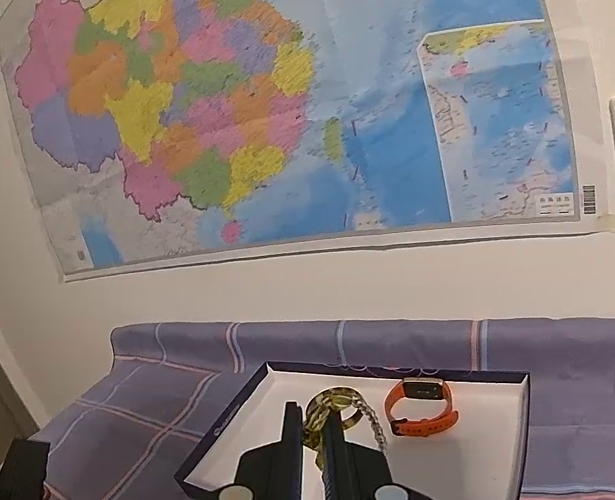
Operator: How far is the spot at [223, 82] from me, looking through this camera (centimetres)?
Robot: 45.9
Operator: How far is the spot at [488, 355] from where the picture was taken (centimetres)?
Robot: 41.2
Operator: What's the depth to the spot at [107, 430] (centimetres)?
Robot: 47.5
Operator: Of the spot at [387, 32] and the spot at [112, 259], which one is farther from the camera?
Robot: spot at [112, 259]
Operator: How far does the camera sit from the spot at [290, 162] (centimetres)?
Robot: 46.4
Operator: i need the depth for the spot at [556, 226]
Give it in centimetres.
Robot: 36.1
